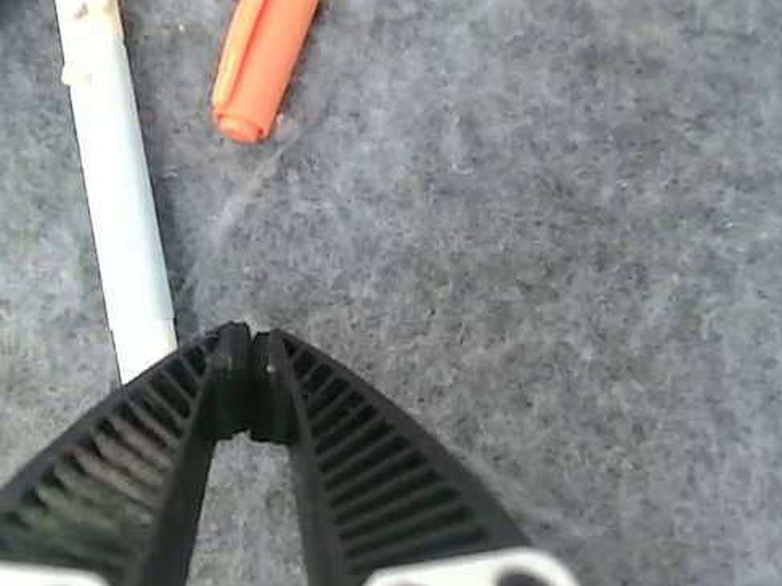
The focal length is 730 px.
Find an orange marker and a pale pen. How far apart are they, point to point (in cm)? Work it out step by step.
Orange marker: at (288, 4), depth ≈ 14.1 cm
Pale pen: at (105, 116), depth ≈ 13.8 cm
Gap across the image ≈ 4.1 cm
Depth gap = 14.1 - 13.8 = 0.3 cm
Straight-line distance = √(gap across the image² + depth gap²) = √(4.1² + 0.3²) = 4.1 cm
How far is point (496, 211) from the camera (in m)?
0.144
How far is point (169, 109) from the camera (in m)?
0.147
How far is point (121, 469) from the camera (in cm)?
9.4
